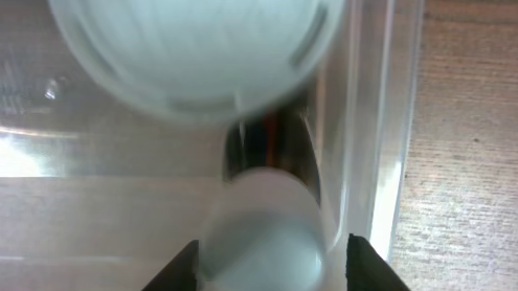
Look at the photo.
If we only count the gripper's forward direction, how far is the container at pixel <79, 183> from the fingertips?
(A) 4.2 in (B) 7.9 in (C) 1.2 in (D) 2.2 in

(A) 4.2 in

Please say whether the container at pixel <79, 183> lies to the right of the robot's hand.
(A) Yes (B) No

(B) No

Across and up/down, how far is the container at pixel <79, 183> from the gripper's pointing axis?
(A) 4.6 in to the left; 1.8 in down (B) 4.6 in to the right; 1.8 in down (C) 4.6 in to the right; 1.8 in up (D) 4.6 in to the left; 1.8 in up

(A) 4.6 in to the left; 1.8 in down

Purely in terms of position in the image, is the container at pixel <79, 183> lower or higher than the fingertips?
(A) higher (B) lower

(A) higher

